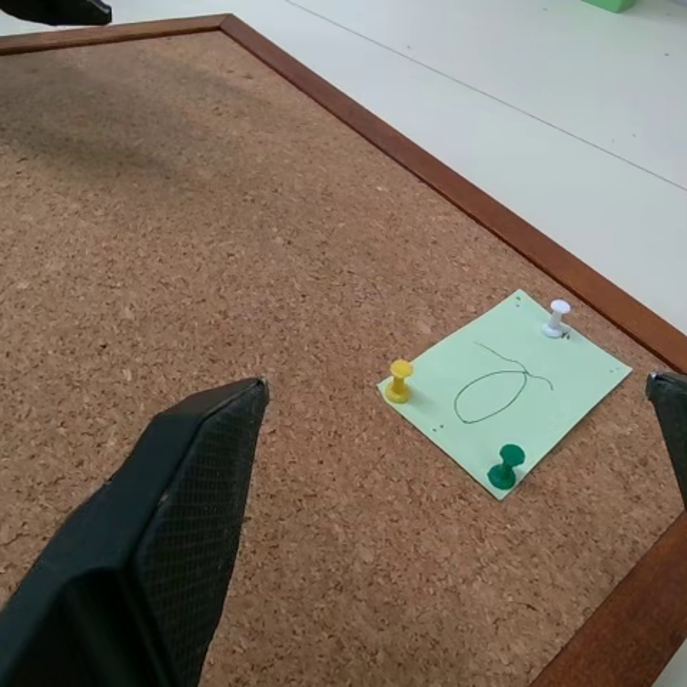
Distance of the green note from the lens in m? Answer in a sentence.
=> Its depth is about 0.178 m.
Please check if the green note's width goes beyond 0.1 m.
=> nope
